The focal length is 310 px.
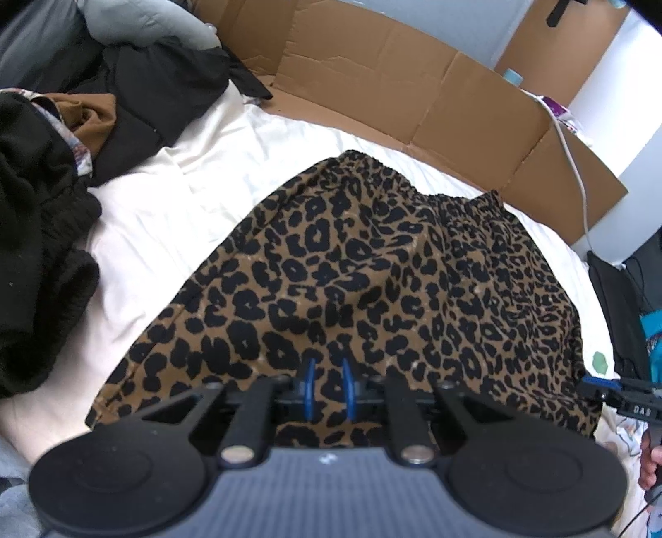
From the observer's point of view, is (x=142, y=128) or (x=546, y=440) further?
(x=142, y=128)

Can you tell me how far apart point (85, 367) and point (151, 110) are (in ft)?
0.940

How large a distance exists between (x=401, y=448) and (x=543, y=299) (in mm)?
441

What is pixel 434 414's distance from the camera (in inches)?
3.35

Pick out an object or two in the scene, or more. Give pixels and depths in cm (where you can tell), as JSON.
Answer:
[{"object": "white cable", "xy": [576, 173]}, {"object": "leopard-print skirt", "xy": [372, 281], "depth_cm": 27.4}, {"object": "white sheet", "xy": [174, 215], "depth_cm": 27.1}]

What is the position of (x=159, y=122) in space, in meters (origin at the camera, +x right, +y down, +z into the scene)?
(-0.197, -0.195, 0.280)

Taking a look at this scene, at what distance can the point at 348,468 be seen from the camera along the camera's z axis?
0.055m

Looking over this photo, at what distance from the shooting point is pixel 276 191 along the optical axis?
0.306 metres

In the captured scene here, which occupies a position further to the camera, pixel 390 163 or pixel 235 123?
pixel 390 163

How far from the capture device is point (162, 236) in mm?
256

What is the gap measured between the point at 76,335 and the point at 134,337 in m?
0.056

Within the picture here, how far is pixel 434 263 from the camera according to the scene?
0.321 m

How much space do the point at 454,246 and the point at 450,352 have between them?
13.8 cm

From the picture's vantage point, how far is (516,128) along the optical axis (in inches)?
16.51

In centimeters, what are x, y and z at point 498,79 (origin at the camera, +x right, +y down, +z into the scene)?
(28.5, -35.9, 37.3)

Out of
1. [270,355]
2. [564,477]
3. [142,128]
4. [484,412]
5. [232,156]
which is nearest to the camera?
[564,477]

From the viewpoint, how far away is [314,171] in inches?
13.04

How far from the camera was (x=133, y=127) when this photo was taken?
26.2cm
